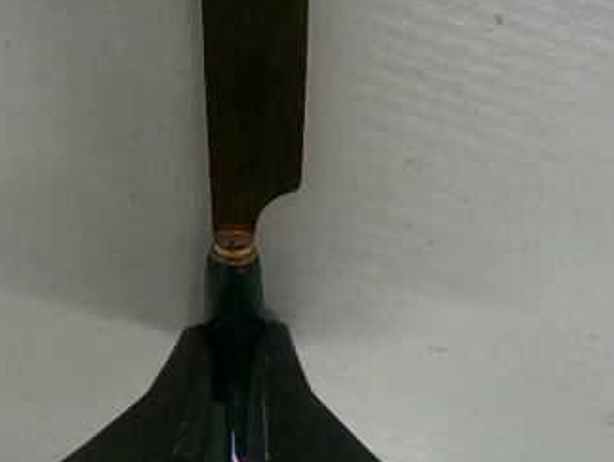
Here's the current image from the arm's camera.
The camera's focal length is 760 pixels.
**Question:** If I'm looking through this camera, how far away is the surface at (153, 453)?
A) 8 centimeters B) 6 centimeters
**Answer:** A

**Question:** From the viewpoint of this shot, is the gold-bladed knife at (252, 10) under 9 centimeters away?
A) Yes B) No
**Answer:** B

**Question:** Could you estimate how far the surface at (161, 300) is from the camera?
A) 83 centimeters B) 47 centimeters C) 26 centimeters D) 15 centimeters
**Answer:** D

